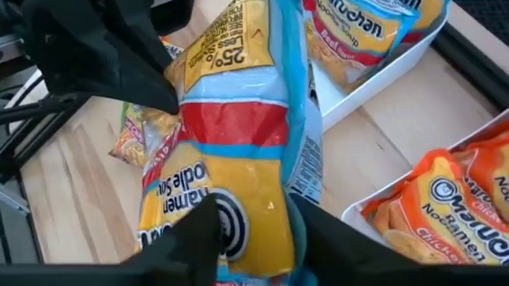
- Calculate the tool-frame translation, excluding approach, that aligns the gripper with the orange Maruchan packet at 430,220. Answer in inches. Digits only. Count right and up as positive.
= +6.6, -3.3
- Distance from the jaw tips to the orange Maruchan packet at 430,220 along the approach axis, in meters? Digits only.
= 0.117
